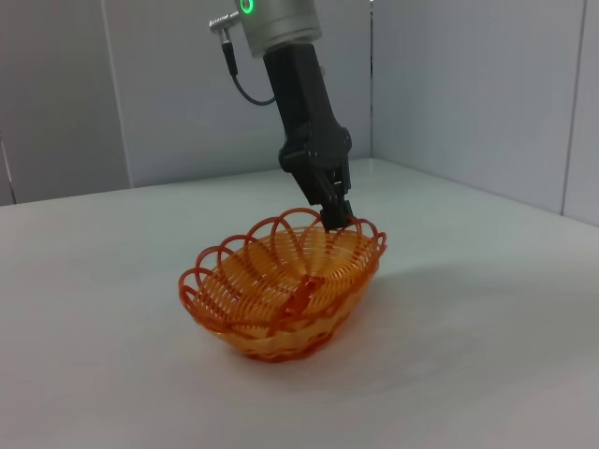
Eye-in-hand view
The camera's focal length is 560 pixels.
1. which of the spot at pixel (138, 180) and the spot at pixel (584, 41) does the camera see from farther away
spot at pixel (138, 180)
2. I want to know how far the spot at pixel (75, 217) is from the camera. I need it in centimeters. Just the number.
67.1
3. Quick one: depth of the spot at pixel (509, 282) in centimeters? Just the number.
45.0
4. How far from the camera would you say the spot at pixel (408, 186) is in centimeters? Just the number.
75.6
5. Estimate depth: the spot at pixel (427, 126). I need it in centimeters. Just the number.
80.7
